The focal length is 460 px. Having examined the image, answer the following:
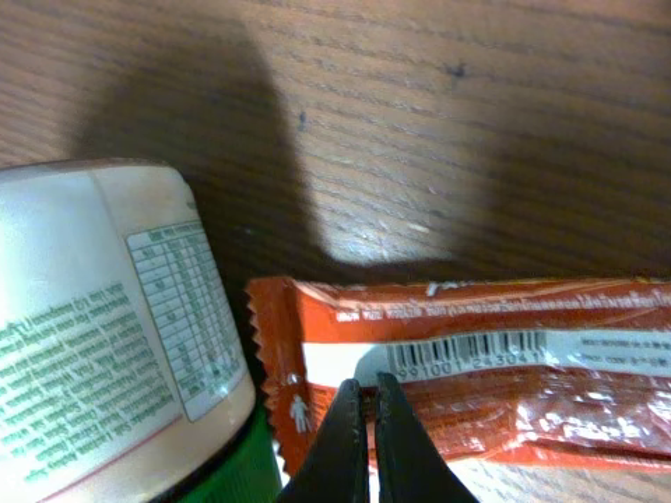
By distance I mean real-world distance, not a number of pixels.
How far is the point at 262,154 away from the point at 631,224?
0.085 meters

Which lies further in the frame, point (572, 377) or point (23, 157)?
point (23, 157)

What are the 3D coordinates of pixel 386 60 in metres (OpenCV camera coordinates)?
(0.011, -0.042, 0.100)

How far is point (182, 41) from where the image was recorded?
11.5 centimetres

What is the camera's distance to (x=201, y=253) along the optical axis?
0.099 metres

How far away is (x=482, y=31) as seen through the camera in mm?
92

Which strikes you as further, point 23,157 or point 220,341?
point 23,157

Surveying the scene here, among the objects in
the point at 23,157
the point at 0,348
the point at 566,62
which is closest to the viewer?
the point at 0,348

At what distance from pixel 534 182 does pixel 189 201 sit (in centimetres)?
7.5

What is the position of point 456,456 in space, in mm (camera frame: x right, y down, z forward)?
(28, 48, 104)

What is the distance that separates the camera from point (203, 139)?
0.387 ft

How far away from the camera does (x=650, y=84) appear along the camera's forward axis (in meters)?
0.085

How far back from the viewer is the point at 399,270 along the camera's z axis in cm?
10.8

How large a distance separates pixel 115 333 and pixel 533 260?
0.273 feet

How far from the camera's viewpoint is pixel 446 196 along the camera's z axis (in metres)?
0.101

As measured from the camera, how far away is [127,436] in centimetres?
7.5

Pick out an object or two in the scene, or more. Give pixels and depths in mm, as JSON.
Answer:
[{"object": "orange packet", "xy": [545, 370], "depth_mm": 95}]
